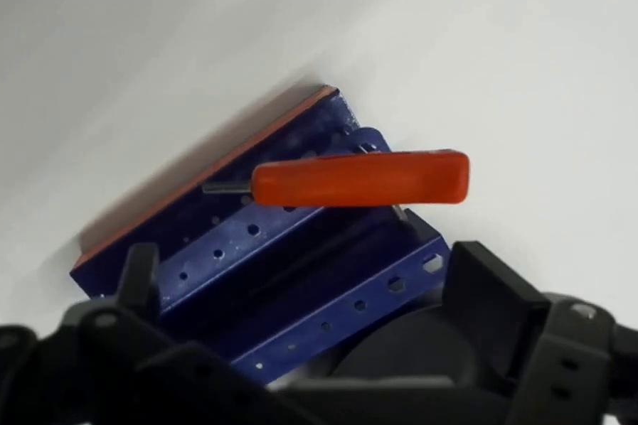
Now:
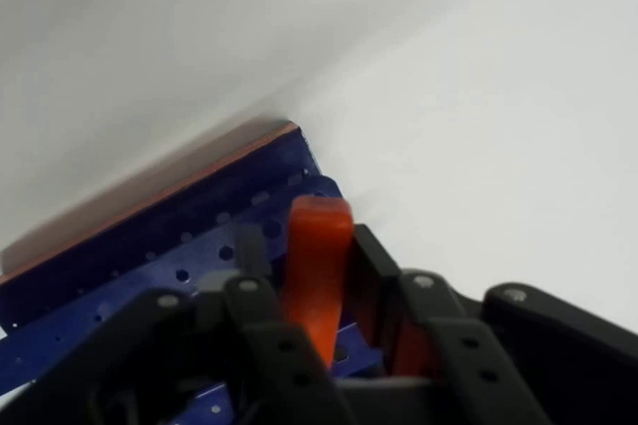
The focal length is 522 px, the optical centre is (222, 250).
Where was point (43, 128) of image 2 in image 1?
[106, 118]
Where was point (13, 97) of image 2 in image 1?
[77, 94]
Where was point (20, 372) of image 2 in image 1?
hidden
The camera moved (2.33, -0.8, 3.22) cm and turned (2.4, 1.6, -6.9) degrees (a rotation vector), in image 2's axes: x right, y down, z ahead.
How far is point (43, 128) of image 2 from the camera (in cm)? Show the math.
Match in image 1: (106, 118)
Lens distortion: small
Without the rotation = (106, 118) rotated by (-2.4, -1.6, 6.9) degrees = (107, 127)
Shift in x = 107 - 43 = 64 px
Pixels from centre = 107 - 222 = -115 px
Depth = (focal length * move right - pixels from centre * move ahead) / shift = (522 * 2.33 - (-115) * 3.22) / 64 = (1216.26 - (-370.3)) / 64 = 1586.56 / 64 = 24.8 cm
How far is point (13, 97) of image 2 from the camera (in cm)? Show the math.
Match in image 1: (77, 94)
Lens distortion: small
Without the rotation = (77, 94) rotated by (-2.4, -1.6, 6.9) degrees = (82, 99)
Shift in x = 82 - 13 = 69 px
Pixels from centre = 82 - 222 = -140 px
Depth = (focal length * move right - pixels from centre * move ahead) / shift = (522 * 2.33 - (-140) * 3.22) / 69 = (1216.26 - (-450.8)) / 69 = 1667.06 / 69 = 24.2 cm
